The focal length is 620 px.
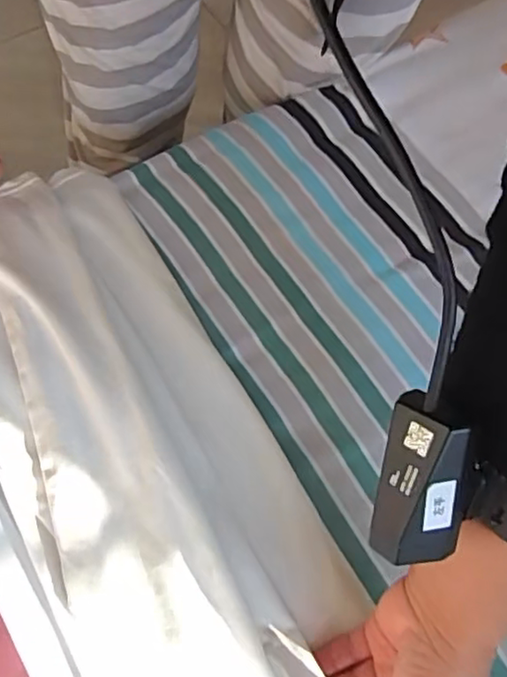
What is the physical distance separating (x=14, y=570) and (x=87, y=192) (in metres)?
0.311

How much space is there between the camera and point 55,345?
1.424ft

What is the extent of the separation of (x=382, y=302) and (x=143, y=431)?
0.218 metres

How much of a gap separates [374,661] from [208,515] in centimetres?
13.2

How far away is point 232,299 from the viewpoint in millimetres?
491

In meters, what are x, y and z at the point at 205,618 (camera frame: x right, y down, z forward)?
(-0.031, 0.174, 0.370)

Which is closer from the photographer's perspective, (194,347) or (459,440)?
(459,440)

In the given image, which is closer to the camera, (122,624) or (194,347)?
(122,624)

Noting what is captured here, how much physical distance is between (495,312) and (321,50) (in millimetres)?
361

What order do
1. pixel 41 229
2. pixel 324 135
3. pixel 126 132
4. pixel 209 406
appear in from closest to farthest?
pixel 209 406
pixel 41 229
pixel 324 135
pixel 126 132

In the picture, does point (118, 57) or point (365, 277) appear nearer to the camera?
point (365, 277)

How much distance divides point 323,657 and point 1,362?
300mm

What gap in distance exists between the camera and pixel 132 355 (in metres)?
0.438

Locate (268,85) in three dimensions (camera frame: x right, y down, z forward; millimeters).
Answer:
(11, -231, 586)

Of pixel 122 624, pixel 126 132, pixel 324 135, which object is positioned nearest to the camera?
pixel 122 624

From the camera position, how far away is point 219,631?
0.368 metres

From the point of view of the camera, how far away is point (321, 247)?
52.2 centimetres

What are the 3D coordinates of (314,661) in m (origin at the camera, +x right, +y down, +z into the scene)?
(0.037, 0.200, 0.373)

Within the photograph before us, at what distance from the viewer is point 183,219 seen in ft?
1.708

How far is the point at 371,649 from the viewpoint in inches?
14.61

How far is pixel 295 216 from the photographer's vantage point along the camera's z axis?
1.744 ft

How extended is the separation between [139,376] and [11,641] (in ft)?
0.636

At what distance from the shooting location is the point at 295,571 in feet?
1.284
